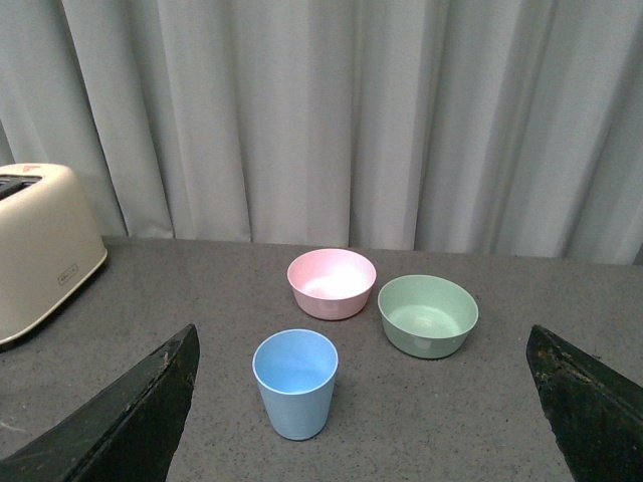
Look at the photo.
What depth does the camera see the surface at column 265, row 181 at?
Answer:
26.1 in
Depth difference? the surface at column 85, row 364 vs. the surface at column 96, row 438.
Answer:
16.0 in
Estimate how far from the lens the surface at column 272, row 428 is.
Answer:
15.5 in
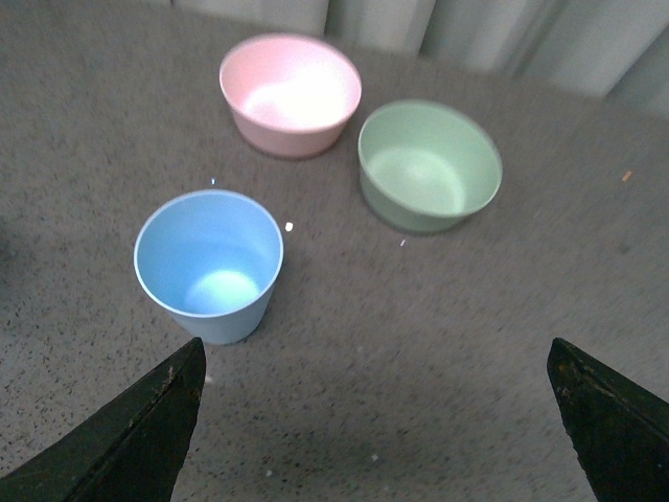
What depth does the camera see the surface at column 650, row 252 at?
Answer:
15.2 in
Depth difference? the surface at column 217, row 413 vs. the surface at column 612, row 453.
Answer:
7.0 in
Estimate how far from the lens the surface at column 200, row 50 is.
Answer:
16.8 in
